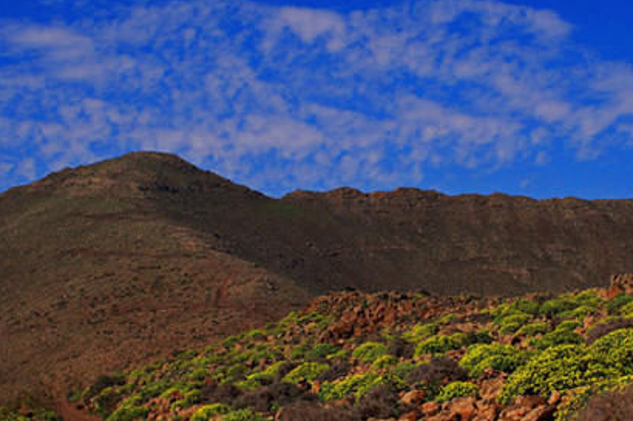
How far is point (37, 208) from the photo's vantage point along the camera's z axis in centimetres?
7243

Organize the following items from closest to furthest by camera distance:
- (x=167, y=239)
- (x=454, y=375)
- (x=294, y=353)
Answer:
(x=454, y=375) < (x=294, y=353) < (x=167, y=239)

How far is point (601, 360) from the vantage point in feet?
37.2

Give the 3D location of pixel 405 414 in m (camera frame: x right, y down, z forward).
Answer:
(1.37, 3.14, 13.29)

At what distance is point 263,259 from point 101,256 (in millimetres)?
17646

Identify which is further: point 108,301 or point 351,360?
point 108,301

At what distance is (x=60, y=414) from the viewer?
26698 millimetres

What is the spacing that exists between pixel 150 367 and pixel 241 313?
34.1 ft

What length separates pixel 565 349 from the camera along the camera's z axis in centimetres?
1331

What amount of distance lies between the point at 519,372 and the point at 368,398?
2.97 meters

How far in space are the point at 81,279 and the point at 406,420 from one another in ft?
139

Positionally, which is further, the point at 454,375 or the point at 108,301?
the point at 108,301

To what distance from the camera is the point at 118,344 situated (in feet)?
131

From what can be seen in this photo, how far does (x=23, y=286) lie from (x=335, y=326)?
87.7 feet

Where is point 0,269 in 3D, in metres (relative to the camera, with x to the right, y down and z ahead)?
(-19.56, 3.73, 56.23)

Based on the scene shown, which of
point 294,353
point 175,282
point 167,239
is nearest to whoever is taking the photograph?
point 294,353

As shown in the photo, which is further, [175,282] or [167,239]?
[167,239]

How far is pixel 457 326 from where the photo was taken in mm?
23098

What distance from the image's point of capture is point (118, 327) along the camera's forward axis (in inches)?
1683

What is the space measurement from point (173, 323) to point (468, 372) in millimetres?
29937

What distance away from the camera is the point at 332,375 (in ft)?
69.7

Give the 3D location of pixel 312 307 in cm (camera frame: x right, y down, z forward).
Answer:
(-16, 451, 4042)

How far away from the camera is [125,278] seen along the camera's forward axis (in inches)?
2066
